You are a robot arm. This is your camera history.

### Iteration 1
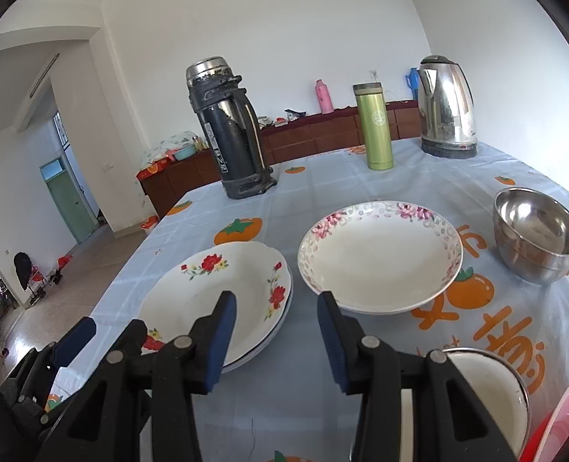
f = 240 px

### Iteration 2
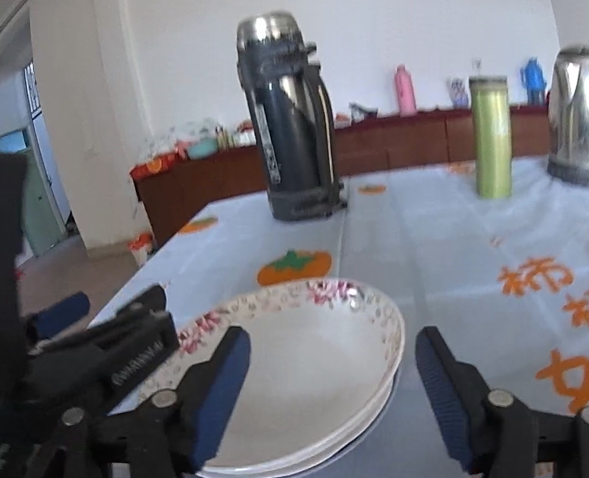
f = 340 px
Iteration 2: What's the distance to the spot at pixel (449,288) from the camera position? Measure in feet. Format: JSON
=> {"estimate_ft": 0.9}
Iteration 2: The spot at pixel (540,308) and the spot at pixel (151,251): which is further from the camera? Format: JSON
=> {"estimate": "spot at pixel (151,251)"}
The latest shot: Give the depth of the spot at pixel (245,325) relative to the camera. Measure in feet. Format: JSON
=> {"estimate_ft": 0.9}
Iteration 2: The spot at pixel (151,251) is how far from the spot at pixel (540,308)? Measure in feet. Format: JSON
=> {"estimate_ft": 10.1}
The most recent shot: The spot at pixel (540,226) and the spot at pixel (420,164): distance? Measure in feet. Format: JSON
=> {"estimate_ft": 6.2}
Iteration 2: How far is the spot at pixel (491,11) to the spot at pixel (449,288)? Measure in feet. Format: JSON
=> {"estimate_ft": 8.7}
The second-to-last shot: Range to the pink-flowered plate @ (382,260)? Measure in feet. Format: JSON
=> {"estimate_ft": 0.8}
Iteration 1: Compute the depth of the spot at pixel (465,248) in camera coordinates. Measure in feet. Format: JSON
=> {"estimate_ft": 0.7}
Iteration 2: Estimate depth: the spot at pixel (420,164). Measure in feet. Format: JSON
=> {"estimate_ft": 6.8}
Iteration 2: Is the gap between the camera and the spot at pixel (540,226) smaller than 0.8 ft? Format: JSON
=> {"estimate": false}
